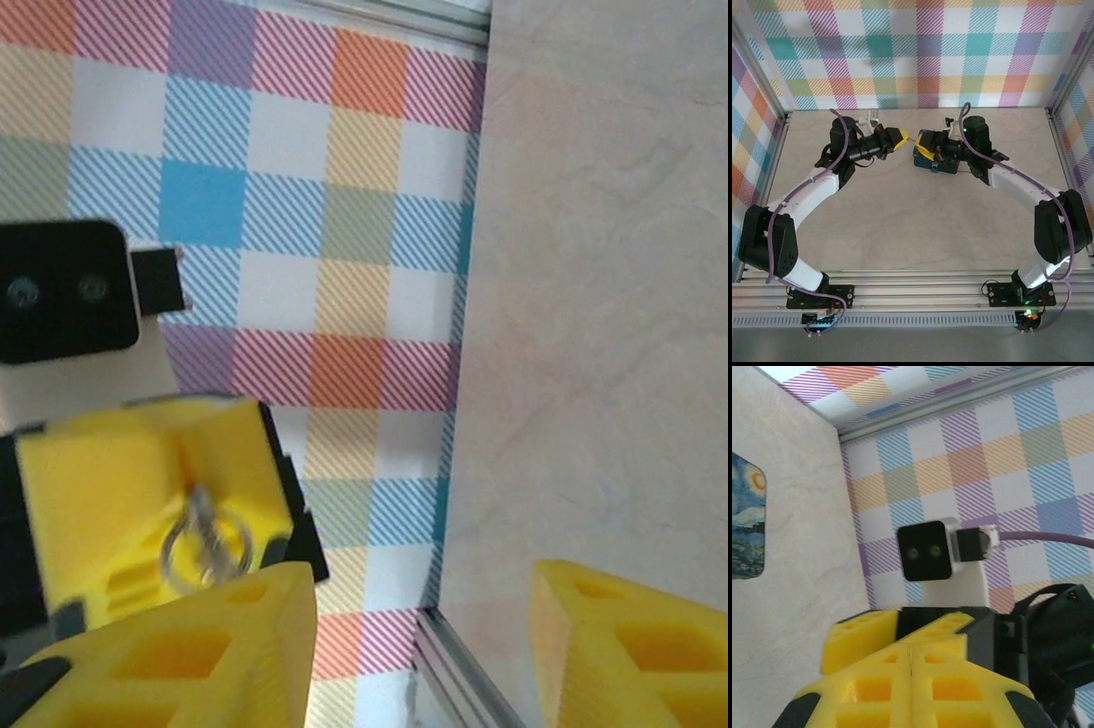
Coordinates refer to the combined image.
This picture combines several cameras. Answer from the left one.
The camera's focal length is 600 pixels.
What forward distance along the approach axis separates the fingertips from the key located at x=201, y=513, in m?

0.017 metres.

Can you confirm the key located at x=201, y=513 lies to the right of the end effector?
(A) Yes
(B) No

B

